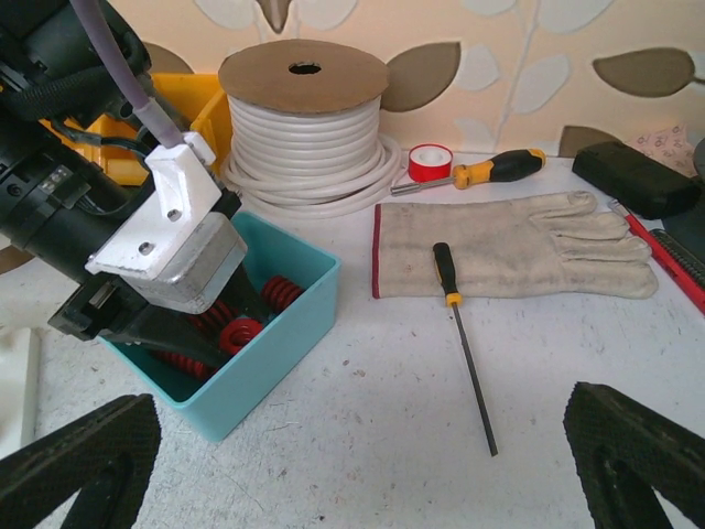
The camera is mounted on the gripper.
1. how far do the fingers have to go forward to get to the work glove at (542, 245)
The forward offset of the work glove at (542, 245) from the gripper's fingertips along the tool axis is 27.9 centimetres.
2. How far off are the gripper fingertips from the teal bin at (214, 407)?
From the fingertips, the distance to the teal bin at (214, 407) comes to 18.7 centimetres.
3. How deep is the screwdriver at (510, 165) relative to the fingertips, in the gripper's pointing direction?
Along where the gripper points, the separation between its tips and the screwdriver at (510, 165) is 40.4 centimetres.
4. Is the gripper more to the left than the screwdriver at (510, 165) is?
Yep.
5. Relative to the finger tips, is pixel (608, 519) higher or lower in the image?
In the image, pixel (608, 519) appears lower than the finger tips.
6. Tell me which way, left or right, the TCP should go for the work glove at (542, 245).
With the gripper as reference, the work glove at (542, 245) sits to the right.
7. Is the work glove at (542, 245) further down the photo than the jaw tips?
Nope.
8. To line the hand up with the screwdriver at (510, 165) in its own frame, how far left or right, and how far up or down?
To center the screwdriver at (510, 165) on the tool axis, the gripper moves 17.1 centimetres to the right and 4.5 centimetres down.
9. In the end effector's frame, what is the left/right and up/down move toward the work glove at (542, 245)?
The sideways and vertical offset from the gripper's axis to the work glove at (542, 245) is 16.6 centimetres to the right and 8.5 centimetres down.
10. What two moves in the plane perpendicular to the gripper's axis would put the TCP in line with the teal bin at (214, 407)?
In the gripper's own frame, pointing the fingers straight at the teal bin at (214, 407) calls for a shift of 8.4 centimetres to the left and 12.0 centimetres down.
